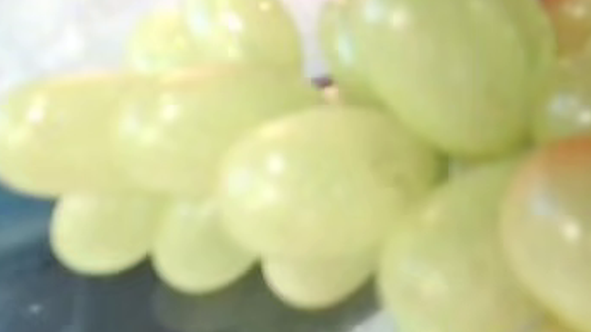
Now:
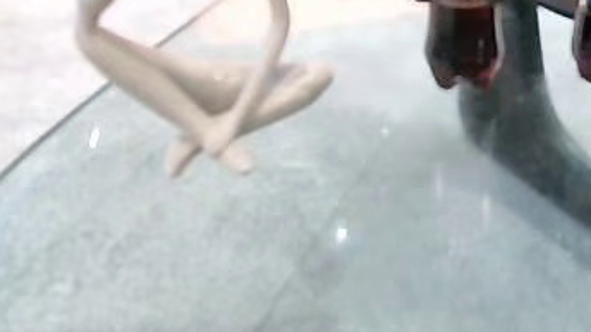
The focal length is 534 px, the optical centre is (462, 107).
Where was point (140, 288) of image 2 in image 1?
out of view
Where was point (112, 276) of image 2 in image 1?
out of view
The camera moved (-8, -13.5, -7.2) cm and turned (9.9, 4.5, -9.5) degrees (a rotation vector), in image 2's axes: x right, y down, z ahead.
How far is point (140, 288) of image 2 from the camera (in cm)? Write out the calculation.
Match in image 1: out of view, so can't triangulate
Depth by eye ≈ 26.3 cm
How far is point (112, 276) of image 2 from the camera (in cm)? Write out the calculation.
Match in image 1: out of view, so can't triangulate
Depth by eye ≈ 26.7 cm
